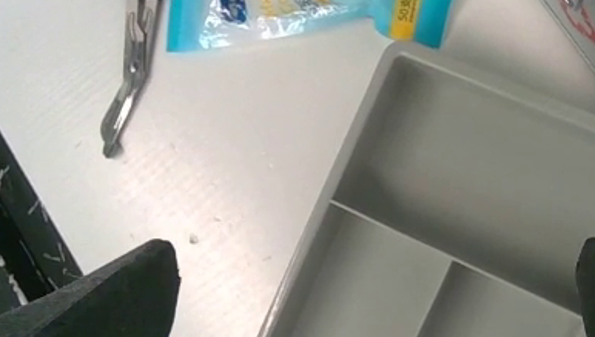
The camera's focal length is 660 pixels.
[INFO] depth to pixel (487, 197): 13.0 in.
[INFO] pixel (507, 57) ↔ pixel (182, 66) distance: 7.4 in.
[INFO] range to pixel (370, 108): 12.8 in.
